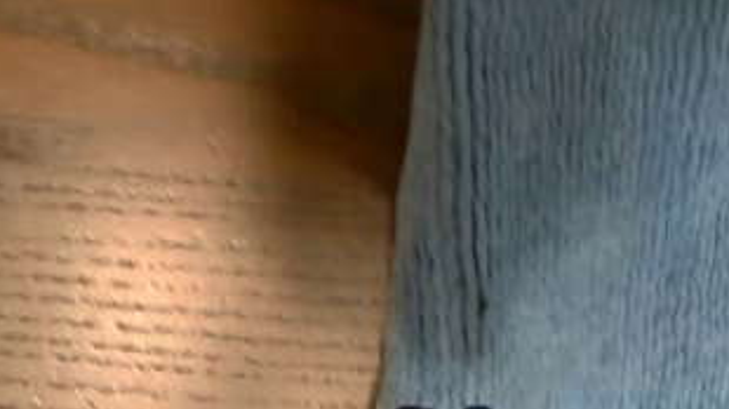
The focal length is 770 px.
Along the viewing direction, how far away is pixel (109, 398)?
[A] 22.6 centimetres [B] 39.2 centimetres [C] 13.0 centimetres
C
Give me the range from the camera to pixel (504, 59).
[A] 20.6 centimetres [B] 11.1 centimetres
B
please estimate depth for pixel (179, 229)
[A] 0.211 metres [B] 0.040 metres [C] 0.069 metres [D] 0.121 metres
D
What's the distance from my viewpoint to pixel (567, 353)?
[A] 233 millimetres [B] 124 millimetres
B
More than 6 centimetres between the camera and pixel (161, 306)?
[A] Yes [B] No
A
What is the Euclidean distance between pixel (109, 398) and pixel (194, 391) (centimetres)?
1.4 centimetres
